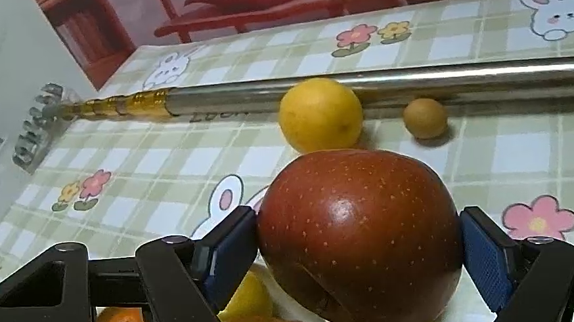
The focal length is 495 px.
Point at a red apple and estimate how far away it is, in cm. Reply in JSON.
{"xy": [359, 249], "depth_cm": 11.0}
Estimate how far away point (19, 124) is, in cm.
124.3
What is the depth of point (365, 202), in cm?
11.7
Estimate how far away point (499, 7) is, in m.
0.419
